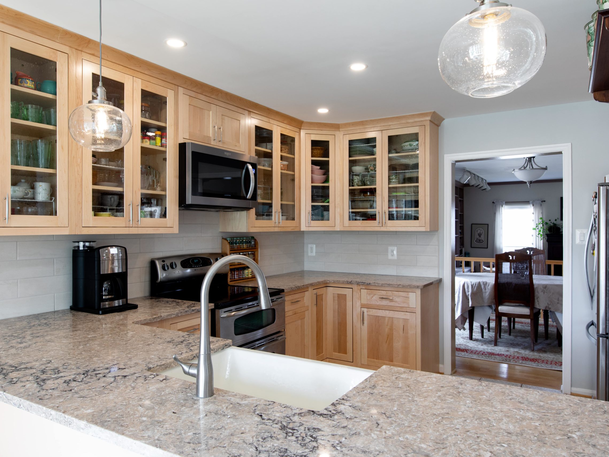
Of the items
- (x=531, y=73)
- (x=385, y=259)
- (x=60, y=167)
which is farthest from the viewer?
(x=385, y=259)

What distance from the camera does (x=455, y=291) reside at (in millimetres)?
4983

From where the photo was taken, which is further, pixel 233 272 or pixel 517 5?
pixel 233 272

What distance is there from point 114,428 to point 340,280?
299cm

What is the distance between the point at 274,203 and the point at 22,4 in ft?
7.30

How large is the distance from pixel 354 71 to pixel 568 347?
2660 mm

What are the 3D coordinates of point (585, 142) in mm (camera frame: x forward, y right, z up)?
(3434, 2147, 656)

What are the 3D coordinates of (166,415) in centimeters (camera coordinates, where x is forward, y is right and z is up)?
(103, -32, -44)

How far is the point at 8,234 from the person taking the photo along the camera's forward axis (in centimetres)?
191

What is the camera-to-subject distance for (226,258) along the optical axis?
44.6 inches

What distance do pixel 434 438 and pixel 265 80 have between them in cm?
250

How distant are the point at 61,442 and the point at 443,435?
104cm

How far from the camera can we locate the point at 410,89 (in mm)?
3099

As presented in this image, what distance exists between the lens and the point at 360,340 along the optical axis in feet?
12.3

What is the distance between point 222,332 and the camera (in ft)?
8.83

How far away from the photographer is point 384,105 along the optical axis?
3509 mm

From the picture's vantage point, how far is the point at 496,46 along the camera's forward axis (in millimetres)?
1097

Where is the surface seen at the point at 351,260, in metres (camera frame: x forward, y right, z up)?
(4.43, 0.47, -0.32)

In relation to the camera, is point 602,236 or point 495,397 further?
point 602,236

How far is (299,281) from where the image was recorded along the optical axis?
3756 millimetres

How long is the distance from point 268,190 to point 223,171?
677 millimetres

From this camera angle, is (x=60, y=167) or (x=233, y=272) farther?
(x=233, y=272)

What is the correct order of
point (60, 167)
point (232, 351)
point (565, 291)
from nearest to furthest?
1. point (232, 351)
2. point (60, 167)
3. point (565, 291)
